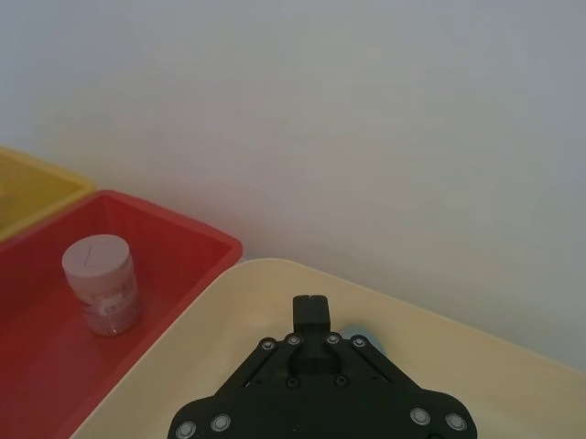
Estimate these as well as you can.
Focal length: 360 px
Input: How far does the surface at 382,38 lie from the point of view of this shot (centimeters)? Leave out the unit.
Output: 25.7
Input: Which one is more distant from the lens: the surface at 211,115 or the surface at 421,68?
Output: surface at 211,115
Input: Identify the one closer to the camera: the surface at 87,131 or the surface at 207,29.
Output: surface at 207,29
